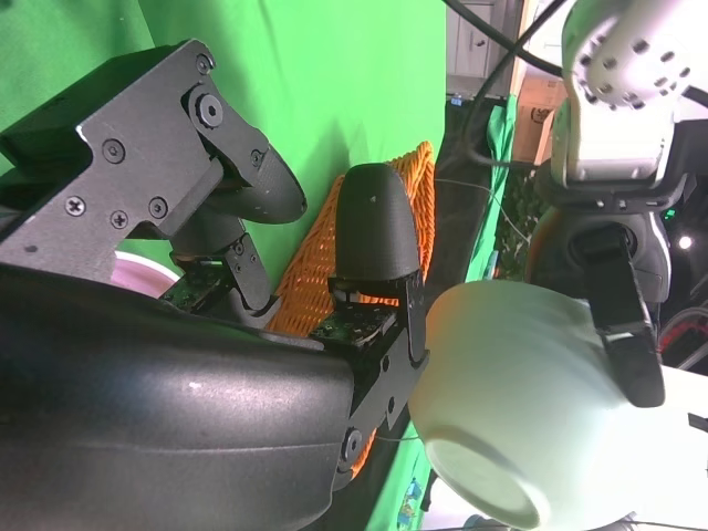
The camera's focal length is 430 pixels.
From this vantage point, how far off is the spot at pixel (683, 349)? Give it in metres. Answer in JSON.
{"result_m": 4.49}

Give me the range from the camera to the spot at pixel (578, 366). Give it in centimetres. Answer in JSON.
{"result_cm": 26}

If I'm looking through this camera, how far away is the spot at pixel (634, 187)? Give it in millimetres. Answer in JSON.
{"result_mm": 255}

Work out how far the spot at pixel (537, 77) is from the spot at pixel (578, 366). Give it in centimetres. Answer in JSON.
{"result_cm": 250}

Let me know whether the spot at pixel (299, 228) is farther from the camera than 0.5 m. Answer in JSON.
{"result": false}

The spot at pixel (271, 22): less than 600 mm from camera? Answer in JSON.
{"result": true}

